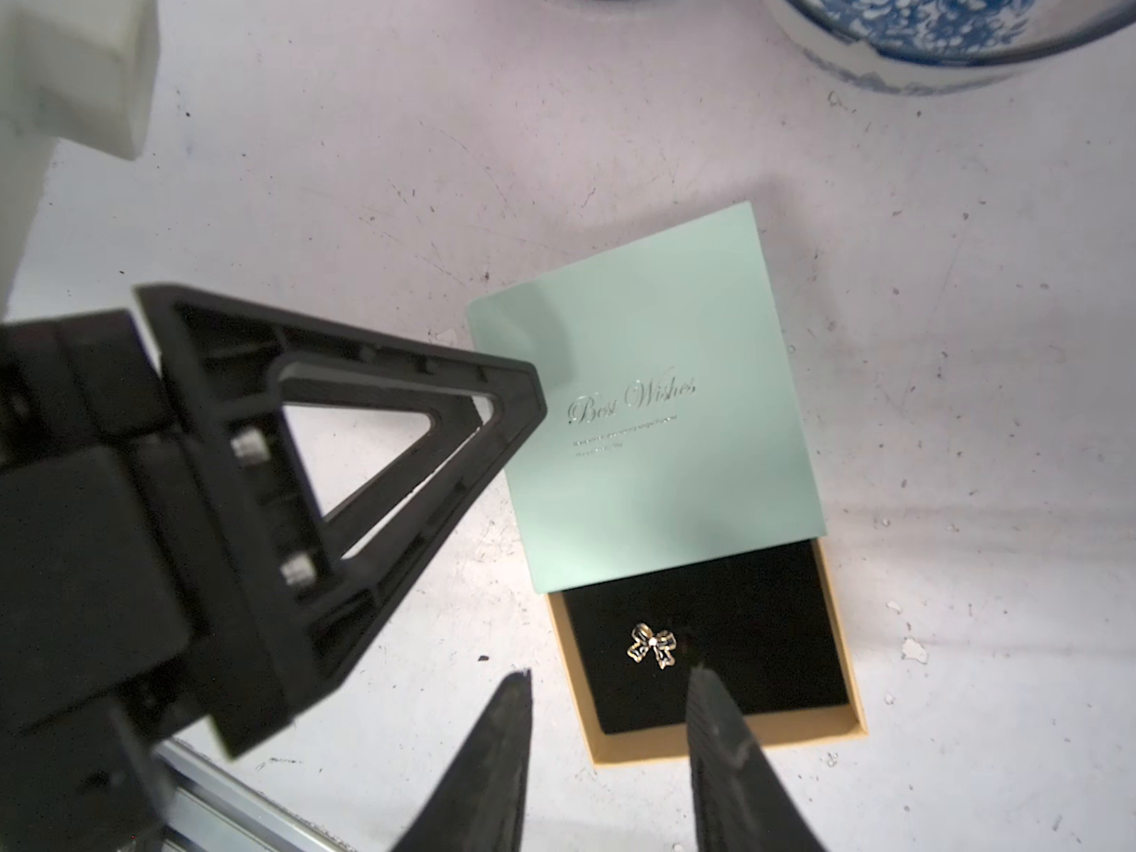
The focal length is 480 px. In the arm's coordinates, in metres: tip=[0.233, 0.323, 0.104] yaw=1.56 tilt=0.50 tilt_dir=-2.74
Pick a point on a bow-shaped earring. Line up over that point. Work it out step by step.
Bow-shaped earring: pixel (660, 640)
Going straight down, the gripper lands at: (665, 572)
Error right in the picture ≈ -0.002 m
Error up in the picture ≈ -0.024 m
Picture right, in the arm's axes = (cos(yaw), sin(yaw)) = (cos(1.56), sin(1.56)) = (0.011, 1.000)
Picture up, in the arm's axes = (-sin(yaw), cos(yaw)) = (-1.000, 0.011)
Move = error right · picture right + error up · picture up = -0.002 · (0.011, 1.000) + (-0.024) · (-1.000, 0.011) = (0.024, -0.002) m
Goal = tip + move = (0.233, 0.323) + (0.024, -0.002) = (0.257, 0.321) m
Distance to move = √(0.024² + (-0.002)²) = 0.024 m
Lined up before moving (within 0.02 m)? 0.024 ≥ 0.02, so no
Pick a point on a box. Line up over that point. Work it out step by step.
Box: pixel (793, 725)
Going straight down, the gripper lands at: (665, 572)
Error right in the picture ≈ 0.044 m
Error up in the picture ≈ -0.046 m
Picture right, in the arm's axes = (cos(yaw), sin(yaw)) = (cos(1.56), sin(1.56)) = (0.011, 1.000)
Picture up, in the arm's axes = (-sin(yaw), cos(yaw)) = (-1.000, 0.011)
Move = error right · picture right + error up · picture up = 0.044 · (0.011, 1.000) + (-0.046) · (-1.000, 0.011) = (0.046, 0.043) m
Goal = tip + move = (0.233, 0.323) + (0.046, 0.043) = (0.279, 0.366) m
Distance to move = √(0.046² + 0.043²) = 0.063 m
Lined up before moving (within 0.02 m)? 0.063 ≥ 0.02, so no
